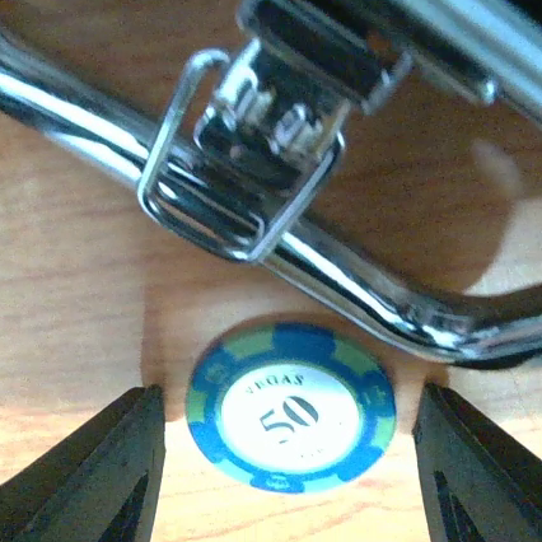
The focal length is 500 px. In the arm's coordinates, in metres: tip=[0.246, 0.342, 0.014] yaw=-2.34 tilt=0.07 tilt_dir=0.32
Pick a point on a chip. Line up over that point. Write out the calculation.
Chip: at (291, 406)
Where the gripper would land: (291, 413)
Error right in the image ≈ 0.000 m
Error up in the image ≈ 0.003 m
Image right, in the arm's axes = (cos(yaw), sin(yaw)) = (cos(-2.34), sin(-2.34)) = (-0.696, -0.718)
Image up, in the arm's axes = (-sin(yaw), cos(yaw)) = (0.718, -0.696)
Move = error right * image right + error up * image up = 0.000 * (-0.696, -0.718) + 0.003 * (0.718, -0.696) = (0.002, -0.002) m
Goal = tip + move = (0.246, 0.342) + (0.002, -0.002) = (0.248, 0.340) m
Length of the move = sqrt(0.002^2 + (-0.002)^2) = 0.003 m
Lined up to begin with (within 0.02 m)? 0.003 < 0.02, so yes
